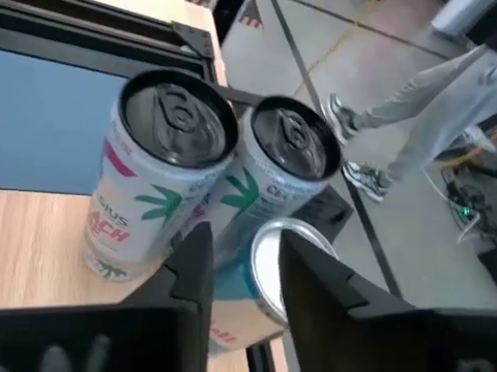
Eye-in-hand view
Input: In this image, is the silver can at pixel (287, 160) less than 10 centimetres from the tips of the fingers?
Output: yes
